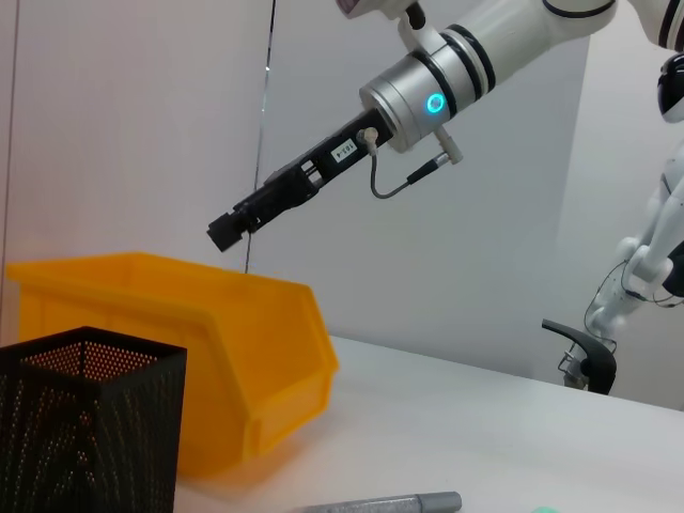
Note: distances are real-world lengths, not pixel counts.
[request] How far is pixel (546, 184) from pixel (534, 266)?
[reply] 10.1 centimetres
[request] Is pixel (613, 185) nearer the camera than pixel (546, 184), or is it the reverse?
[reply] Pixel (546, 184)
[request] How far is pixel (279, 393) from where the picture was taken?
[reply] 44.3 centimetres
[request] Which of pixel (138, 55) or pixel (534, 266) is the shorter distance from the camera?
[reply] Pixel (138, 55)
